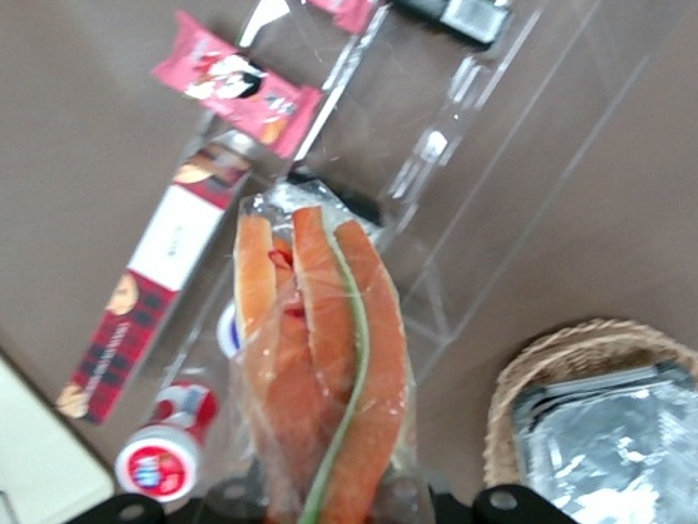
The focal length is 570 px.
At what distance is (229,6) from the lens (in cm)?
46.8

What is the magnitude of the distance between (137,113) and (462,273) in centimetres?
32.6

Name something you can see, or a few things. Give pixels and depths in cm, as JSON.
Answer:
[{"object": "sandwich", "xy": [324, 377], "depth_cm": 13.1}]

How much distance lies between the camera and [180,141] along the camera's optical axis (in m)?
0.506

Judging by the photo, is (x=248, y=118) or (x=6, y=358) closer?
(x=248, y=118)

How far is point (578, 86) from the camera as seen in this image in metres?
0.477

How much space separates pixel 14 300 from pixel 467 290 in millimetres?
438

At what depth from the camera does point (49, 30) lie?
0.480 m

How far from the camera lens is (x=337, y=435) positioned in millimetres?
120

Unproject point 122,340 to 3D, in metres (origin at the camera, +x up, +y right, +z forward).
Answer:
(-0.061, -0.175, 0.449)

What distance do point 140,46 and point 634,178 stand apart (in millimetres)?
446

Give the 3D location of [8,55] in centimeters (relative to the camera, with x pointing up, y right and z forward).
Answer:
(17.7, -29.1, 48.8)

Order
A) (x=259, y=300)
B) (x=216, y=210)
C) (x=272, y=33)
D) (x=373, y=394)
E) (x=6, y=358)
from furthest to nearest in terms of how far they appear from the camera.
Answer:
(x=6, y=358)
(x=272, y=33)
(x=216, y=210)
(x=259, y=300)
(x=373, y=394)

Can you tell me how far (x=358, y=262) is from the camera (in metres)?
0.162

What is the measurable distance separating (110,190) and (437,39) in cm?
31.9

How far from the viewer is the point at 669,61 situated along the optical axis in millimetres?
467

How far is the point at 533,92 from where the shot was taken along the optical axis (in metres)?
0.481

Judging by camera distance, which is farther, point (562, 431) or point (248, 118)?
point (562, 431)
